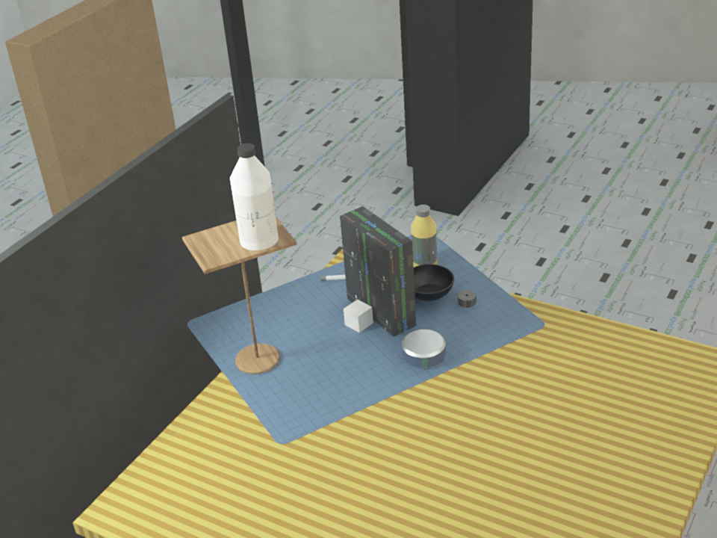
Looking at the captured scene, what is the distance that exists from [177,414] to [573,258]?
6.401ft

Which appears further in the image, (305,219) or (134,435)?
(305,219)

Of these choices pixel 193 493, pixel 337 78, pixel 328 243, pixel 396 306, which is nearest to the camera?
pixel 193 493

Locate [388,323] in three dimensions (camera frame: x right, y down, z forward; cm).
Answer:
(6.0, 11.0, 211.5)

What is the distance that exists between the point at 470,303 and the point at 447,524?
58.3cm

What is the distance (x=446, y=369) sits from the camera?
2.03 metres

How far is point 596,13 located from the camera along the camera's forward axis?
4926 mm

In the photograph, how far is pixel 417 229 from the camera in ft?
7.37

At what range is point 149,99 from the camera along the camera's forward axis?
377.9cm

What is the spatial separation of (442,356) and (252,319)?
373 millimetres

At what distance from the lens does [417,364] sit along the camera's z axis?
2026 millimetres

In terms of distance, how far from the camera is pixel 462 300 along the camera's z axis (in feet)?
7.14

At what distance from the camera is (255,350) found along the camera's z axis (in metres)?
2.07

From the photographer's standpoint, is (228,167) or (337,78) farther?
(337,78)

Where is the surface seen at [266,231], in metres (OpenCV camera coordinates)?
(-0.163, -0.067, 1.874)

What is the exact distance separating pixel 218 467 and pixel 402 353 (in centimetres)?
42.5

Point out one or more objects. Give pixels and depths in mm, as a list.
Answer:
- can [423,349]: 2027 mm
- bottle [253,201]: 1832 mm

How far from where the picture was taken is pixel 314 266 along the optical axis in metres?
3.99
